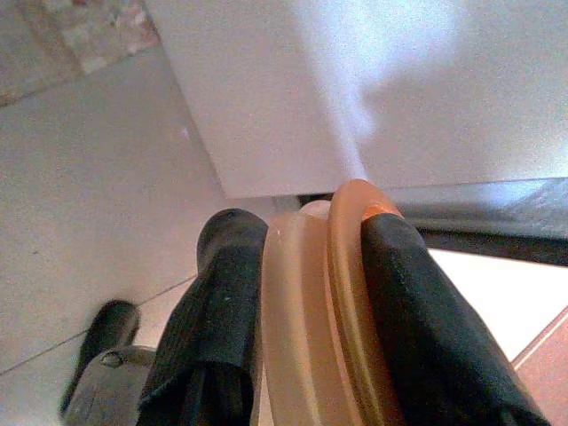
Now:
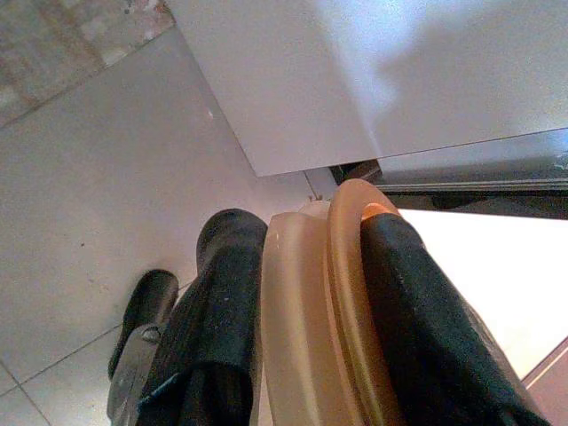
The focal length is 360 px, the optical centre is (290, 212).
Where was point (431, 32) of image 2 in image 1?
[415, 73]
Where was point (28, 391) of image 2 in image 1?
out of view
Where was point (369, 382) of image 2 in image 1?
on the gripper
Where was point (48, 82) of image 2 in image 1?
[18, 81]
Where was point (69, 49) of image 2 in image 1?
[46, 52]
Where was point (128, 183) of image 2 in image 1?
[92, 193]
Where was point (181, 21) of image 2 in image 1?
[166, 40]
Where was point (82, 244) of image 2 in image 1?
[37, 254]
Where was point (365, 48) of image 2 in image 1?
[351, 82]
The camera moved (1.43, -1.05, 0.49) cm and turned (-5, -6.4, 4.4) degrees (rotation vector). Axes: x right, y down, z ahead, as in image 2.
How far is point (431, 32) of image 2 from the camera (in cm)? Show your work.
Same point in image 1: (415, 73)
Lens distortion: small
Corrected for the turn = (415, 73) rotated by (5, 6.4, -4.4) degrees = (455, 16)
Shift in x = 455 - 431 = 24 px
Pixels from centre = 455 - 290 = 165 px
Depth = (focal length * move right - pixels from centre * move ahead) / shift = (360 * 1.43 - 165 * 0.49) / 24 = (514.8 - 80.85) / 24 = 433.95 / 24 = 18.1 cm
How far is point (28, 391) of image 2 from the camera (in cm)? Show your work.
Same point in image 1: out of view, so can't triangulate
Depth by eye ~ 55.3 cm
